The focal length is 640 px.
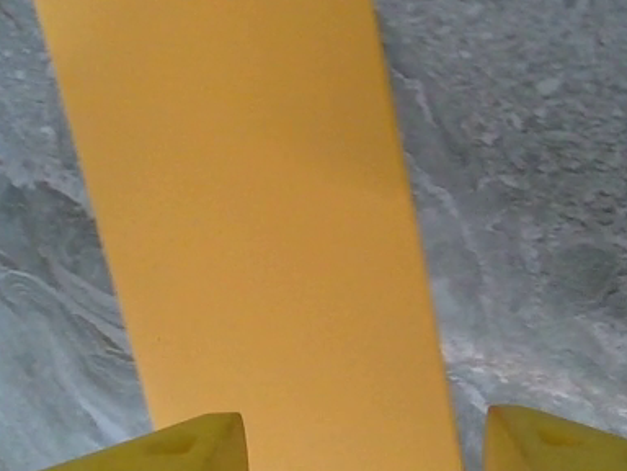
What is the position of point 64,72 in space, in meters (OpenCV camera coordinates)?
(-0.067, -0.044, 0.174)

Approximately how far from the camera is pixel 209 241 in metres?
0.159

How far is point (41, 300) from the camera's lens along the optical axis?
0.717 ft

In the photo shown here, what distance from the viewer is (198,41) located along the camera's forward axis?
0.142 m

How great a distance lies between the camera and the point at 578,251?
0.106 meters

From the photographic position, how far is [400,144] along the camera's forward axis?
0.394 feet

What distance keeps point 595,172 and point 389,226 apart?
0.136 ft

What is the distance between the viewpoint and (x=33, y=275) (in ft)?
0.711

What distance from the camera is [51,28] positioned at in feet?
0.566

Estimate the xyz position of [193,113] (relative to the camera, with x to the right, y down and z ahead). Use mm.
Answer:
(-28, -28, 149)

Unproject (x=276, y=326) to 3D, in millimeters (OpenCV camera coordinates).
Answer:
(-8, 21, 154)

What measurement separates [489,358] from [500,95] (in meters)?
0.051

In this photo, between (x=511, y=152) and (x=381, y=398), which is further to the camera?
(x=381, y=398)

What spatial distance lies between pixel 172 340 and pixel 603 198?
12.3 cm

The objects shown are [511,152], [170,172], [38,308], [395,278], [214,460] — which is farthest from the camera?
[38,308]

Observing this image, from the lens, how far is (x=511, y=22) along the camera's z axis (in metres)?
0.101

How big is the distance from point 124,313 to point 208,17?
93 mm

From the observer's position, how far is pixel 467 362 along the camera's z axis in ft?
0.412

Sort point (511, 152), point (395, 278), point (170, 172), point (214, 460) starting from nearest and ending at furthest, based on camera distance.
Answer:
point (214, 460) < point (511, 152) < point (395, 278) < point (170, 172)

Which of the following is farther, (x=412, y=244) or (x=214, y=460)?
(x=412, y=244)

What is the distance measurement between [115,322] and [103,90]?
0.070 meters

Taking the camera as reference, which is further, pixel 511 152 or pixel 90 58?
pixel 90 58
